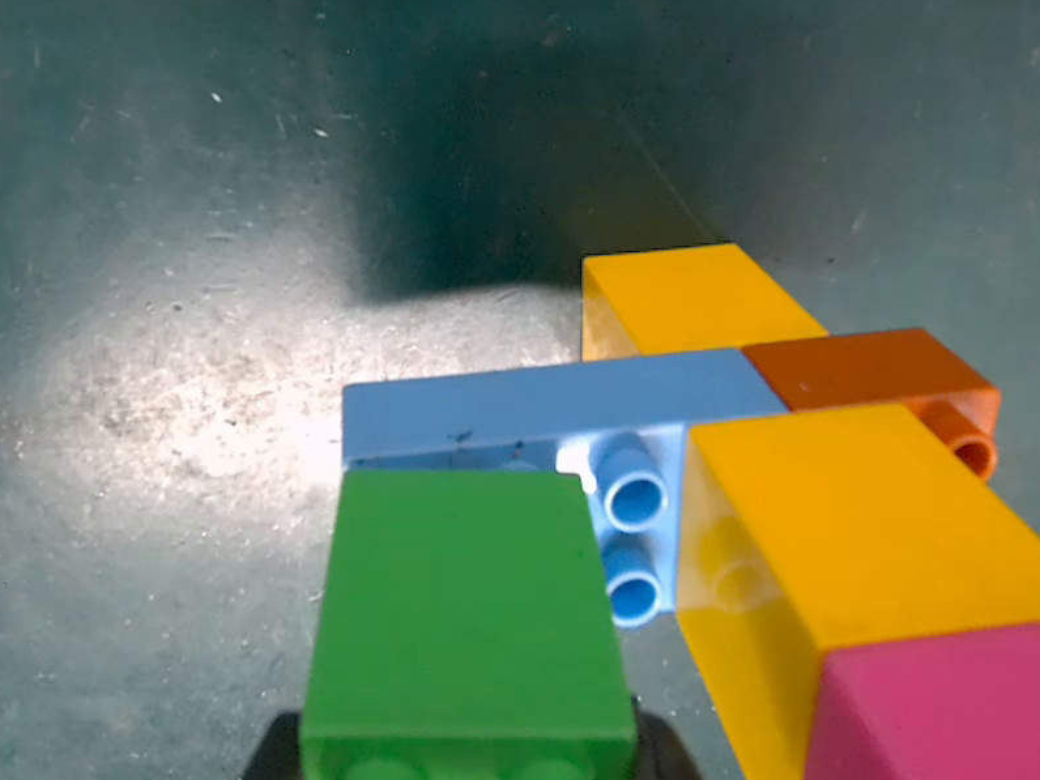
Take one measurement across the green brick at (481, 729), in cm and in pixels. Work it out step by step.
Physical size ≈ 3.1 cm
Opposite edges: (301, 729), (634, 729)
Size in pixels = 634 - 301 = 333 px
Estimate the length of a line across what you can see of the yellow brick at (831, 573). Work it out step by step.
Physical size ≈ 4.2 cm
Opposite edges: (702, 676), (964, 468)
Size in pixels = √((964 - 702)² + (676 - 468)²) = 335 px
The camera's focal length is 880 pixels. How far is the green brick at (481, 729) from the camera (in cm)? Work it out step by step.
Depth = focal length × physical size / size in pixels = 880 × 3.1 / 333 = 8.2 cm
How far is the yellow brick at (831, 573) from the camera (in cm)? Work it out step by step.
Depth = focal length × physical size / size in pixels = 880 × 4.2 / 335 = 11.0 cm
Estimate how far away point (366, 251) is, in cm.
16.4
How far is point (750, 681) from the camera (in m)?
0.11
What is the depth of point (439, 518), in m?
0.10
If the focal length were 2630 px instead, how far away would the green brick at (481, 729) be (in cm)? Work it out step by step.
Depth = focal length × physical size / size in pixels = 2630 × 3.1 / 333 = 24.5 cm
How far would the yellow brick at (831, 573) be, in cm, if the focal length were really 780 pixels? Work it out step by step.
Depth = focal length × physical size / size in pixels = 780 × 4.2 / 335 = 9.8 cm
